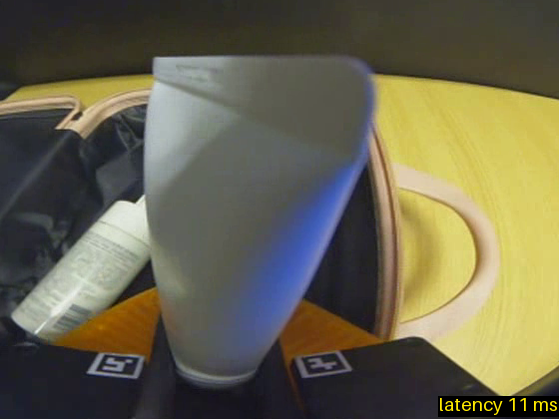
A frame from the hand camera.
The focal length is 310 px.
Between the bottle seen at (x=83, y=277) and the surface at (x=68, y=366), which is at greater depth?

the bottle seen at (x=83, y=277)

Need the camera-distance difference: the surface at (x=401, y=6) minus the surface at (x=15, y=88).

-165 millimeters

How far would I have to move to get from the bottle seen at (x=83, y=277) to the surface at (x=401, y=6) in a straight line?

392 millimeters

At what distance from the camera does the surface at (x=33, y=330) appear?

108 millimeters

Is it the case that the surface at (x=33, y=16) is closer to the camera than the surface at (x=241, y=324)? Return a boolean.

false

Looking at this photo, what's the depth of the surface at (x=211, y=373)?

87 millimeters

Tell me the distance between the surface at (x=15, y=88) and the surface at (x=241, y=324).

691 millimeters

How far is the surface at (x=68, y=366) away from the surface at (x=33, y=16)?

478 millimeters

